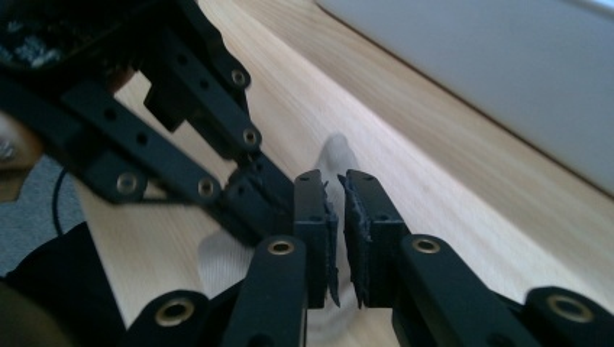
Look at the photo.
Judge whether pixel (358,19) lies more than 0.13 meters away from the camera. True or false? true
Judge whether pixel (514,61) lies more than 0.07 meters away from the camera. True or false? true
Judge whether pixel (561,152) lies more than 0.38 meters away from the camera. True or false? false
